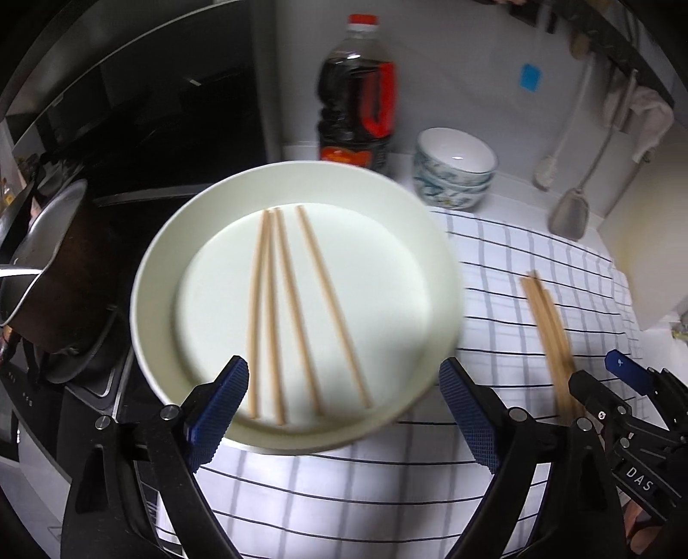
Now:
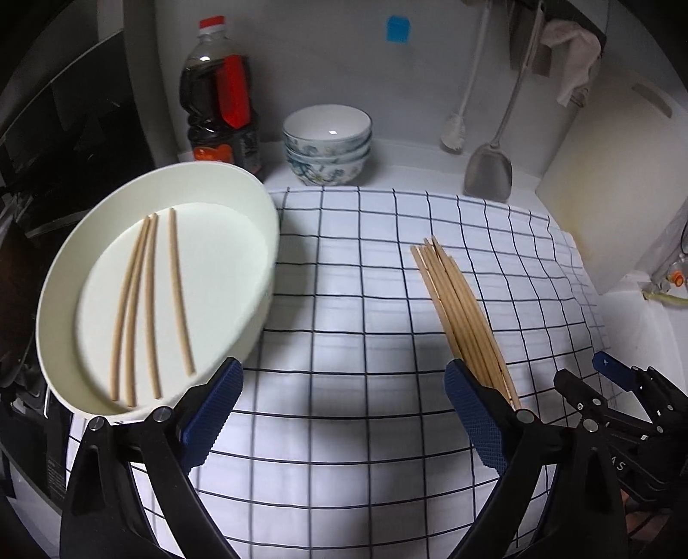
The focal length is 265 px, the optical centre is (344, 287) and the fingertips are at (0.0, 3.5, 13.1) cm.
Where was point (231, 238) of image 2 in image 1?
[379, 249]
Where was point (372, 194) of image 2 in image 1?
[488, 223]
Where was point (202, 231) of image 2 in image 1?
[342, 235]
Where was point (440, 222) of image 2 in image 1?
[538, 257]
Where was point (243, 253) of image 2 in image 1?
[395, 266]
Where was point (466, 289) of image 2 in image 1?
[558, 319]
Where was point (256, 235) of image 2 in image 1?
[404, 250]
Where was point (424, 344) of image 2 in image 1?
[532, 363]
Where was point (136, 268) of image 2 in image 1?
[265, 262]
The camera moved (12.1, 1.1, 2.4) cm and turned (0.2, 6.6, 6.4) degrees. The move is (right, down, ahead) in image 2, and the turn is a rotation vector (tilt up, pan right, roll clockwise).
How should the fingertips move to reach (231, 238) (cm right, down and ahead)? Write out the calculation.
Same point in image 1: (379, 249)
Lens distortion: too large to triangulate
Depth ≈ 26.3 cm
Right of the camera ≈ -12.1 cm
Down from the camera ≈ -5.3 cm
From the fingertips = (right, down, depth) - fingertips = (-12.1, -5.3, 26.3) - (0.0, 3.5, 13.1) = (-12.1, -8.8, 13.2) cm
Between the fingers? no
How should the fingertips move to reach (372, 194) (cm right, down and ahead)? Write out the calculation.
Same point in image 1: (488, 223)
Lens distortion: too large to triangulate
Depth ≈ 32.6 cm
Right of the camera ≈ 3.6 cm
Down from the camera ≈ -12.1 cm
From the fingertips = (right, down, depth) - fingertips = (3.6, -12.1, 32.6) - (0.0, 3.5, 13.1) = (3.6, -15.6, 19.5) cm
Between the fingers? no
